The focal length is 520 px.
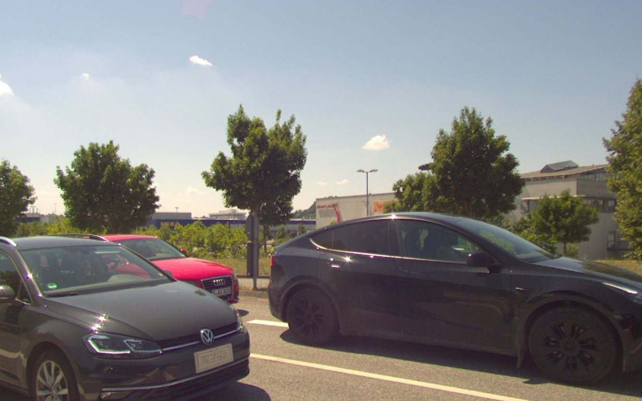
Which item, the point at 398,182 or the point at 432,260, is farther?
the point at 398,182

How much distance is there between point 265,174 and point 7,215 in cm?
2333

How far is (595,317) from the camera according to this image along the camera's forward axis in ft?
15.8

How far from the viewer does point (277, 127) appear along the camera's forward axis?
29485 millimetres

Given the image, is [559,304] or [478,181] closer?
[559,304]

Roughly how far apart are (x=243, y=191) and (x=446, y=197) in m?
11.2

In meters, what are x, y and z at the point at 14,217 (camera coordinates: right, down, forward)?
(-23.32, 1.22, 37.87)

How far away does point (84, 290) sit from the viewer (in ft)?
17.6

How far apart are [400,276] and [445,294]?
547mm

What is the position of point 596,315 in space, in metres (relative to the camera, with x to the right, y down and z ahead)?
(2.46, 1.01, 4.86)

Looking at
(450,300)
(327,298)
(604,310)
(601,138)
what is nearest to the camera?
(604,310)

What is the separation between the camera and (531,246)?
6706 millimetres

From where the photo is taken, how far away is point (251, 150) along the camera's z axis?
26945 millimetres

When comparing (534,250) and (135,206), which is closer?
(534,250)

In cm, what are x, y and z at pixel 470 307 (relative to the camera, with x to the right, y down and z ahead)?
(152, 108, 545)

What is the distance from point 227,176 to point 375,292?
74.8ft

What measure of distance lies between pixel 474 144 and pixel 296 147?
9.51 m

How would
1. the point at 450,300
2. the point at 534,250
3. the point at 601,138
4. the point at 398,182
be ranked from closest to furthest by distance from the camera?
the point at 450,300 → the point at 534,250 → the point at 601,138 → the point at 398,182

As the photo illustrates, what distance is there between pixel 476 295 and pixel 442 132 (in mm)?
25875

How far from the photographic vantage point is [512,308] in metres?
5.18

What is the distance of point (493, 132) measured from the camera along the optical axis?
3013 centimetres

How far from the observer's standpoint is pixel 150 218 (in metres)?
38.2

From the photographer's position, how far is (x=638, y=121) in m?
24.0
